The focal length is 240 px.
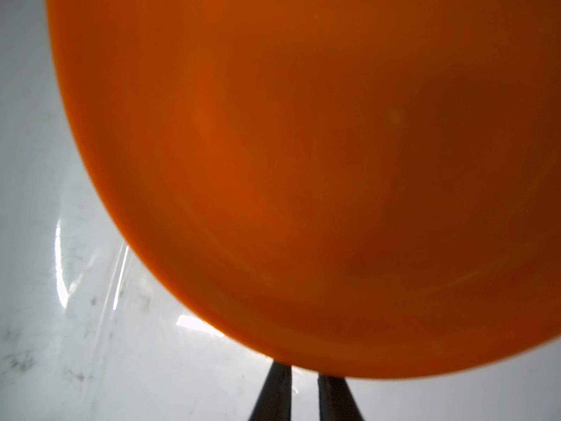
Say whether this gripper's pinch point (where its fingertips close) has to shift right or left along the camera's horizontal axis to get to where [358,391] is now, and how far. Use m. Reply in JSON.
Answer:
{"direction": "right", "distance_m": 0.028}

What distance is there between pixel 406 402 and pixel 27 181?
0.190 metres

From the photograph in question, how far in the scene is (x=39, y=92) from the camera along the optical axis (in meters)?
0.105

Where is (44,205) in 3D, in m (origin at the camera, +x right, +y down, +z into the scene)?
(-0.105, -0.002, 0.117)

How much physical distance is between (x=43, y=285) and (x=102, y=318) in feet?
0.106

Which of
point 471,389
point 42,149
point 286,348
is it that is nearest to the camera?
point 286,348

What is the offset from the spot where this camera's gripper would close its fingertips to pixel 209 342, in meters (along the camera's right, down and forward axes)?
(-0.040, 0.003, 0.019)

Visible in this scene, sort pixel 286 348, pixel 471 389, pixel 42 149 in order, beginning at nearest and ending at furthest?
1. pixel 286 348
2. pixel 471 389
3. pixel 42 149

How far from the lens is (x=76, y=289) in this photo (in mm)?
121

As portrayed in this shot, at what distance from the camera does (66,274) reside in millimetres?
119

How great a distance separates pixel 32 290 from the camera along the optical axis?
126 millimetres

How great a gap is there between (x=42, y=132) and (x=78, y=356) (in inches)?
4.02

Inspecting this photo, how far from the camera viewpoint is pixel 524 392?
0.085 metres

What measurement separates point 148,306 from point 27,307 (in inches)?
2.68

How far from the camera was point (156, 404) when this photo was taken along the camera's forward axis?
124 millimetres

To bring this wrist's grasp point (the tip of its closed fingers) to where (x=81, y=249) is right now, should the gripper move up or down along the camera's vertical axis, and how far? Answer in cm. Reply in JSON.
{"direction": "up", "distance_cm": 3.7}

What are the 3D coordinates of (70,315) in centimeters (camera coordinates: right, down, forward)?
(-10.4, 4.9, 12.6)

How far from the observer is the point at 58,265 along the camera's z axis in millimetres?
119

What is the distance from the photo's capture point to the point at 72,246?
0.117 metres

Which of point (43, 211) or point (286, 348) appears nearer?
point (286, 348)

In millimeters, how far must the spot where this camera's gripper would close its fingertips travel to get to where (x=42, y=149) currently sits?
134

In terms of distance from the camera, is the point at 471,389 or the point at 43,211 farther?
the point at 43,211

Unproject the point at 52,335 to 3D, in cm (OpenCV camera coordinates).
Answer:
(-11.7, 6.1, 13.1)

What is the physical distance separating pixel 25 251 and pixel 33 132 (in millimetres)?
54

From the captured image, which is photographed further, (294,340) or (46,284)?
(46,284)

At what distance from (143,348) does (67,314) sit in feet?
0.138

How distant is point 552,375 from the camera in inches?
3.23
